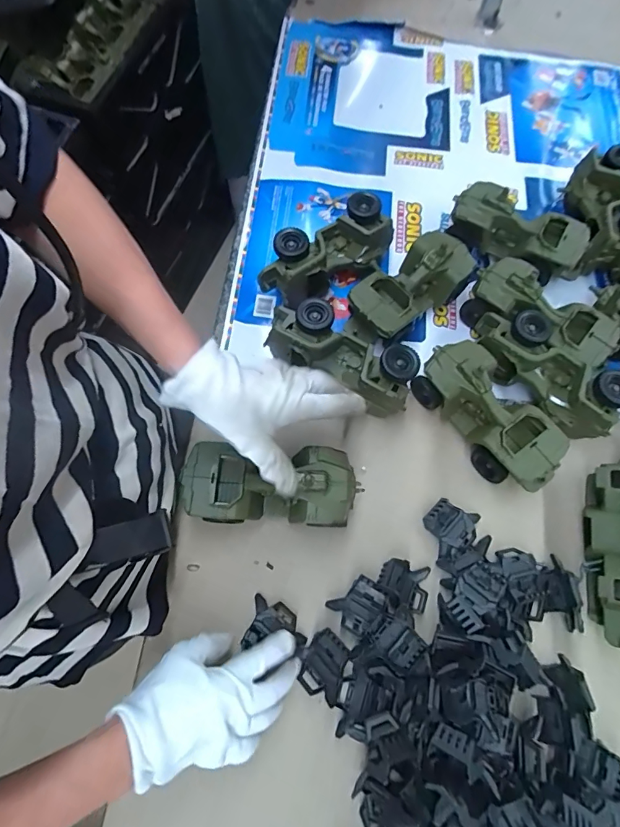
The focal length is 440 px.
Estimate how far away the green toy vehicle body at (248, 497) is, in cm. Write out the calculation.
Opposite edges: (180, 480), (362, 488)
Physical size ≈ 19.7 cm
Size in pixels = √((362 − 180)² + (488 − 480)²) = 182 px
Distance from the camera = focal length × physical size ÷ size in pixels = 440 × 19.7 ÷ 182 = 47.6 cm
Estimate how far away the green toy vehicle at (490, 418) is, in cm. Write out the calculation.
Opposite edges: (432, 354), (550, 480)
Physical size ≈ 20.3 cm
Size in pixels = √((550 − 432)² + (480 − 354)²) = 173 px
Distance from the camera = focal length × physical size ÷ size in pixels = 440 × 20.3 ÷ 173 = 51.6 cm
